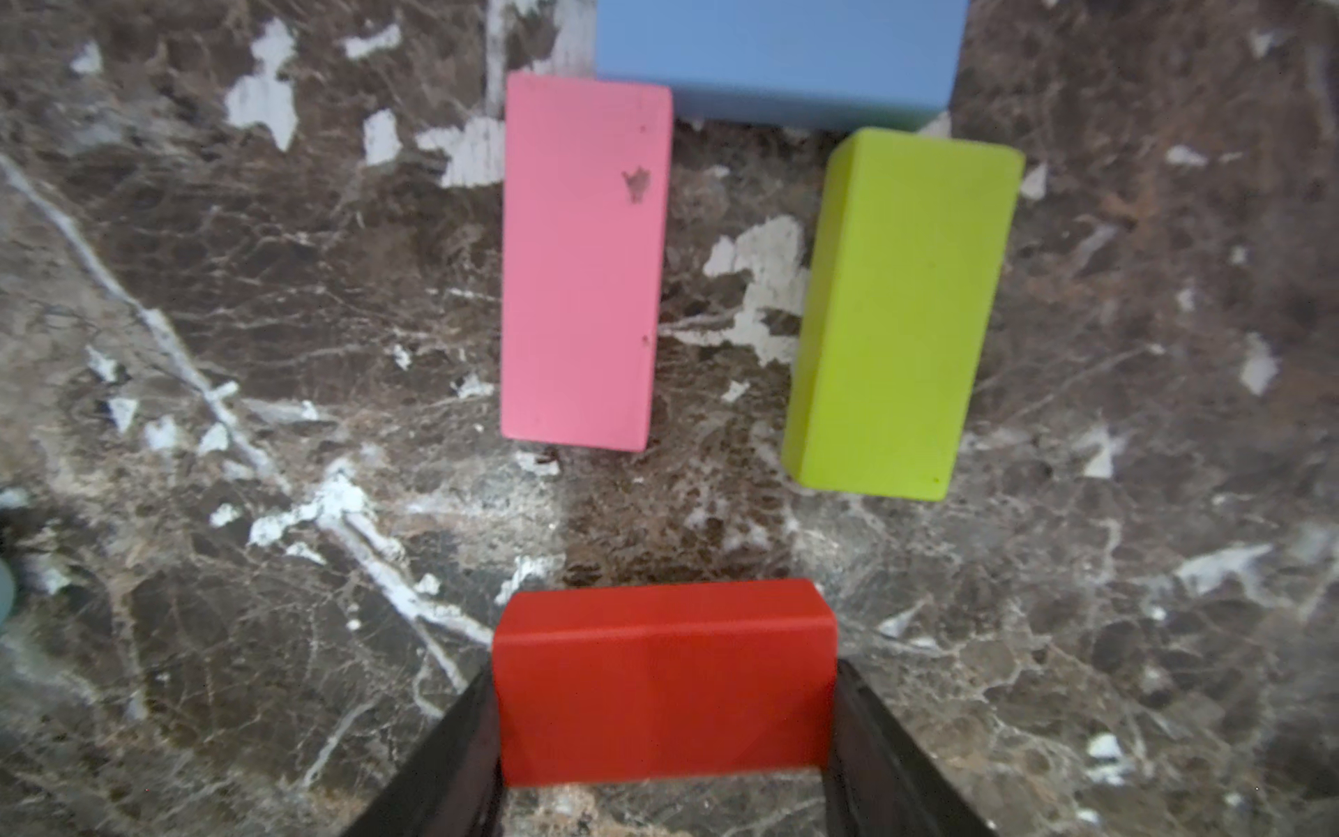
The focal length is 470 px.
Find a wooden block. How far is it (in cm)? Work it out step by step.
Position in the image: (839, 65)
Edges: (596, 65), (956, 65)
Span in the image = 956 - 596 = 360 px
Actual span ≈ 6.0 cm
Depth = focal length · actual span / span in the image = 470 · 6.0 / 360 = 7.8 cm
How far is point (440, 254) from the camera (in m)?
0.100
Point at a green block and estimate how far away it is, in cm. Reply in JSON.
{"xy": [918, 196], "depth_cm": 8.1}
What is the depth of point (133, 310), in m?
0.104
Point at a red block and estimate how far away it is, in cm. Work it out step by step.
Position in the image: (667, 681)
Edges: (496, 690), (835, 673)
Span in the image = √((835 - 496)² + (690 - 673)²) = 339 px
Actual span ≈ 6.2 cm
Depth = focal length · actual span / span in the image = 470 · 6.2 / 339 = 8.6 cm
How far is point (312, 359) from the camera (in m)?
0.105
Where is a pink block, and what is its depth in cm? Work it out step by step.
Position in the image: (588, 132)
Edges: (503, 257), (661, 267)
Span in the image = √((661 - 503)² + (267 - 257)²) = 158 px
Actual span ≈ 2.9 cm
Depth = focal length · actual span / span in the image = 470 · 2.9 / 158 = 8.6 cm
